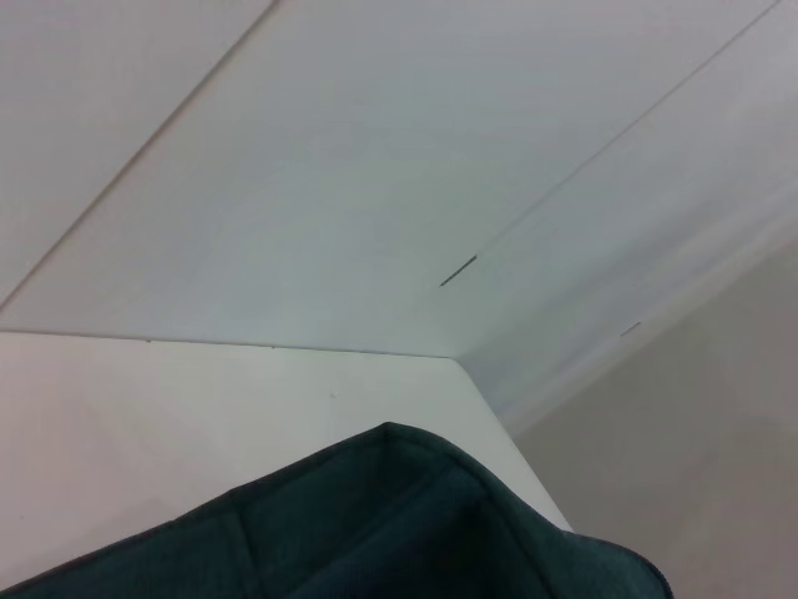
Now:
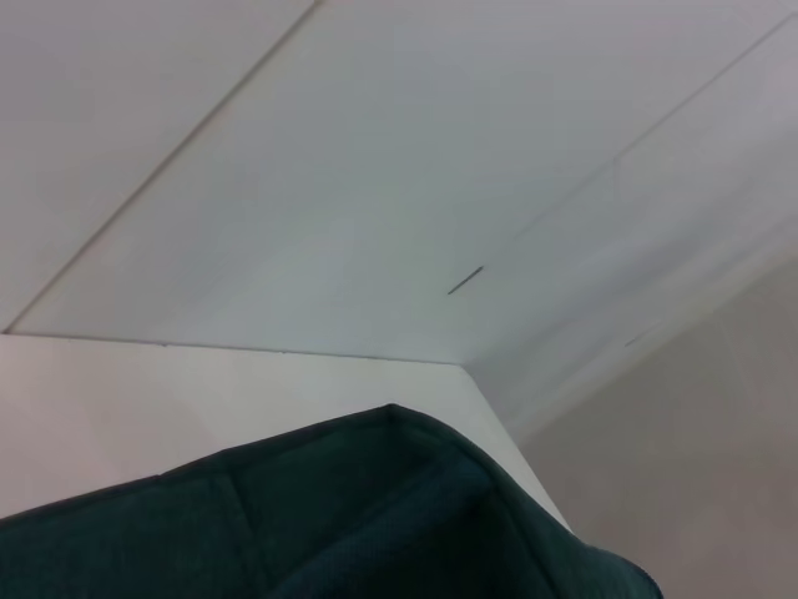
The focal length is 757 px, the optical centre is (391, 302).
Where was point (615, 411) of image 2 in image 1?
[611, 403]
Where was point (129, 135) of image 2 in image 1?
[104, 120]
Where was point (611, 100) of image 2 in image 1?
[602, 84]
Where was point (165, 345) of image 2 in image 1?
[150, 340]
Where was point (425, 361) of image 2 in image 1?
[419, 355]
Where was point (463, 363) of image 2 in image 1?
[456, 356]
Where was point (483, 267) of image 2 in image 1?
[475, 258]
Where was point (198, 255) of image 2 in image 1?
[182, 246]
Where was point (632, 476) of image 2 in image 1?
[629, 468]
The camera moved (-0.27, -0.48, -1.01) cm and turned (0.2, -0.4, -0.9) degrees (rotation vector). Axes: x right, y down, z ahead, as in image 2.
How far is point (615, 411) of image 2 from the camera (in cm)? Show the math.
Same point in image 1: (611, 403)
Lens distortion: small
Without the rotation = (611, 403) rotated by (-0.2, 0.4, 0.9) degrees = (615, 409)
Disparity in y = 409 - 411 = -2 px, too small to triangulate
Estimated depth ~ 168.4 cm
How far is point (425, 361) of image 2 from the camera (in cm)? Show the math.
Same point in image 1: (419, 355)
Lens distortion: small
Without the rotation = (419, 355) rotated by (-0.2, 0.4, 0.9) degrees = (423, 358)
Disparity in y = 358 - 361 = -3 px, too small to triangulate
Estimated depth ~ 84.0 cm
